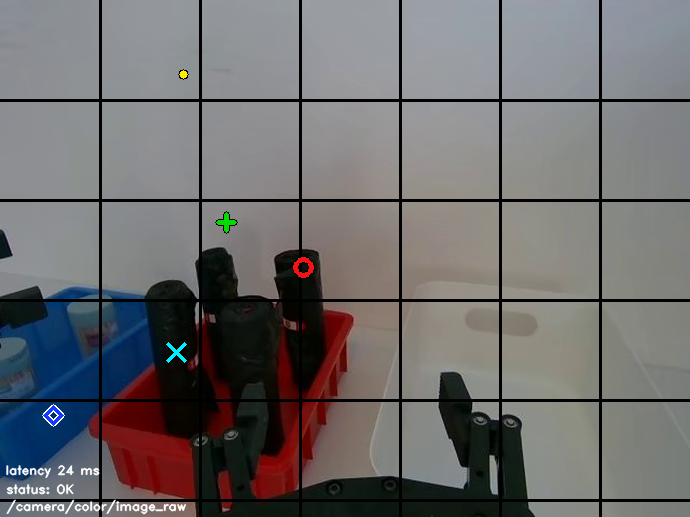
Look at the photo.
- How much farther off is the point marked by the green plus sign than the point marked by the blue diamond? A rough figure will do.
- The point marked by the green plus sign is farther by 9 in.
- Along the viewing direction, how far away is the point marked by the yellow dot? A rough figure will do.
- Around 22 in.
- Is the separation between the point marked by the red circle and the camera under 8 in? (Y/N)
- N
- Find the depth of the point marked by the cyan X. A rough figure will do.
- I'd say 15 in.
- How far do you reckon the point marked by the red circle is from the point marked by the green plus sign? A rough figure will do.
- Just about 10 in.
